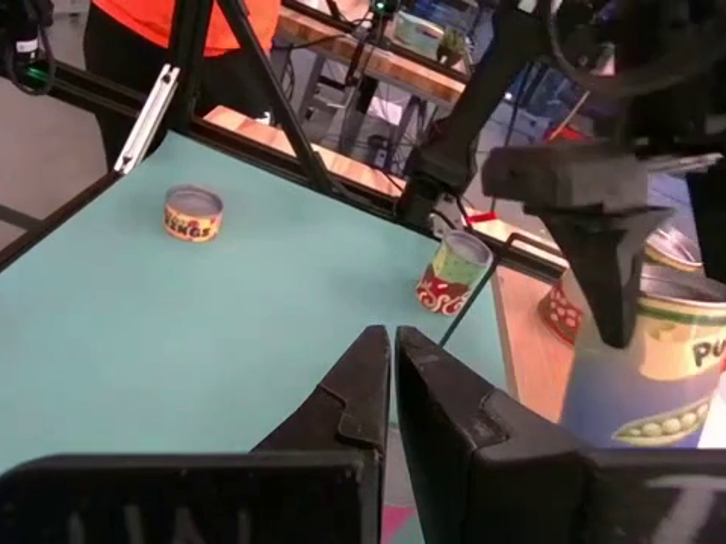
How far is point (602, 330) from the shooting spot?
0.771 feet

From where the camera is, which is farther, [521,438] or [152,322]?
[152,322]

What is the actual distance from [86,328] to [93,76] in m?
0.49

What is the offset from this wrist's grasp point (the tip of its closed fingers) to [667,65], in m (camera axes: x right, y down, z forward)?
(0.110, -0.098, 0.083)

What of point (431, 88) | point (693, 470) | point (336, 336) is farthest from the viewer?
point (431, 88)

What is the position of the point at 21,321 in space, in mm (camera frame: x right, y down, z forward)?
(-274, 40, 388)

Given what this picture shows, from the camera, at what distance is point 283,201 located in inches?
26.47

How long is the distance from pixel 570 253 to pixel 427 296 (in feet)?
1.22

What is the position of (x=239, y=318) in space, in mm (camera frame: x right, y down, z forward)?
(-120, 45, 478)

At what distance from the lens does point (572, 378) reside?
0.867ft

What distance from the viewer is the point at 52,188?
1793 mm

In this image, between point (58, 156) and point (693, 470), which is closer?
point (693, 470)

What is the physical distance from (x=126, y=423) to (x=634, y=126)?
36.7 cm

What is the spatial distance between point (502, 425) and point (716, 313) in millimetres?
205

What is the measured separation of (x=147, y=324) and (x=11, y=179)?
175.7cm

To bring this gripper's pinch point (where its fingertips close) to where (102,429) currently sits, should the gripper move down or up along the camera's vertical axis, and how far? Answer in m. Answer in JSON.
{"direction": "down", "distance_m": 0.095}

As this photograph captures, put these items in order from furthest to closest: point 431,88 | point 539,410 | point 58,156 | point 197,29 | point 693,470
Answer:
point 58,156
point 431,88
point 197,29
point 539,410
point 693,470

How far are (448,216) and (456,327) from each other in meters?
0.20

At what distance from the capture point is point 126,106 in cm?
71.2

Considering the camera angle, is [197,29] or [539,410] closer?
[539,410]

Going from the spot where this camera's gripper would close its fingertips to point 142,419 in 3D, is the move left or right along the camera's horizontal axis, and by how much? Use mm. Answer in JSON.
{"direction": "left", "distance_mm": 173}

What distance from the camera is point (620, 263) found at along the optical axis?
20.8 centimetres

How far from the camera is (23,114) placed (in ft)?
6.88

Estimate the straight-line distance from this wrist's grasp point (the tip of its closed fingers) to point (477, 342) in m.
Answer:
0.49

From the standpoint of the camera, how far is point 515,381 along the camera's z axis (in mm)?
325

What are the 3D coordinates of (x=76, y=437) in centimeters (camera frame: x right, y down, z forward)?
(-19.9, 11.5, 33.6)

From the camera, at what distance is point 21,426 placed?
0.33m
